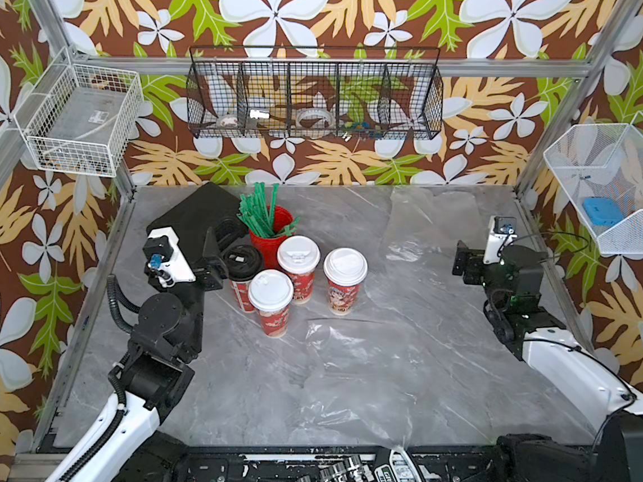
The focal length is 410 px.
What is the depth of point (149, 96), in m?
1.029
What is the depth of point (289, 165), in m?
1.211
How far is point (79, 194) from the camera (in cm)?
101.5
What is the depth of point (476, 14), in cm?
87.2
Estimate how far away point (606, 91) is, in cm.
93.5
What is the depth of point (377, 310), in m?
0.982
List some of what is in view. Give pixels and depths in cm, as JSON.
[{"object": "green wrapped straws bundle", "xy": [259, 216], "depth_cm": 97.0}, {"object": "blue object in basket", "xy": [601, 211], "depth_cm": 81.8}, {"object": "black wire basket", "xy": [345, 91], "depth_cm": 97.4}, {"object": "black lid red cup", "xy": [240, 262], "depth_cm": 84.9}, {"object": "red straw holder cup", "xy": [281, 216], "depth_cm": 98.1}]
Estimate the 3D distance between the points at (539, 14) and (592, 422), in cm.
78.9
